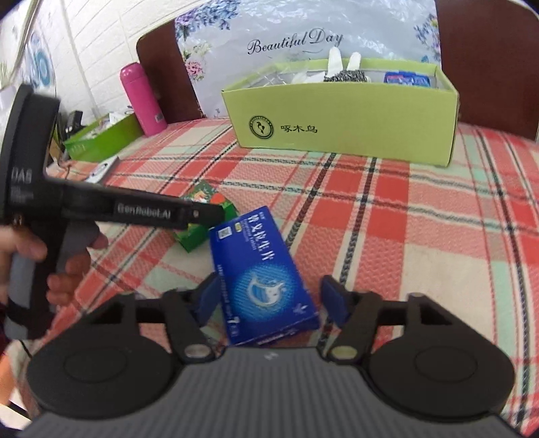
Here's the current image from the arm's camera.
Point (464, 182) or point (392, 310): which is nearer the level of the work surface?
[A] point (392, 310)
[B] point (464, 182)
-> [B] point (464, 182)
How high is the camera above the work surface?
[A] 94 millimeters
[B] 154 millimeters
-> [B] 154 millimeters
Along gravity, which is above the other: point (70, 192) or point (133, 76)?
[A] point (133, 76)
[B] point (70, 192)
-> [A] point (133, 76)
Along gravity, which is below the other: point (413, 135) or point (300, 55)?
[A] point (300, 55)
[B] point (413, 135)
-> [B] point (413, 135)
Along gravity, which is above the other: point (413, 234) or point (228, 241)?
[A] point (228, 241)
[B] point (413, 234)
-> [A] point (228, 241)
